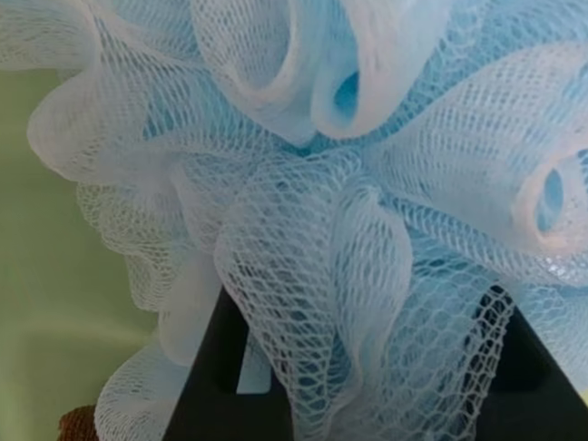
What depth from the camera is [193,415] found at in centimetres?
10.9

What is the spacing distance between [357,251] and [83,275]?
0.298ft

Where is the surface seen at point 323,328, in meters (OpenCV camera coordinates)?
(0.006, 0.022, 0.120)

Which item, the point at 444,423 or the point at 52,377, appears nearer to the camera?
the point at 444,423

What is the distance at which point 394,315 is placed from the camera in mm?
118

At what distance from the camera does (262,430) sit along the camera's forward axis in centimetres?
10.6

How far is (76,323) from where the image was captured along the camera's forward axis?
174mm

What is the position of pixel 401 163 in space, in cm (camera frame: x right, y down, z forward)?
(2.3, -1.2, 12.3)

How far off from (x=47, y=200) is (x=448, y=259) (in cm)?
11.2

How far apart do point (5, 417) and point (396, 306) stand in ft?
0.430

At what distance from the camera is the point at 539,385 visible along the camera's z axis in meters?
0.113

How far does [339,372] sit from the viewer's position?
123mm

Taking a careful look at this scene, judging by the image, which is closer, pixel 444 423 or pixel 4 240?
pixel 444 423

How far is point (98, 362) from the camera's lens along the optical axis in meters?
0.177

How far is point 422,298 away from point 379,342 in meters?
0.013

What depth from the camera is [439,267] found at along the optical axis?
0.406 feet

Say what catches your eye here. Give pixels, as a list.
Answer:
- puff (357, 85)
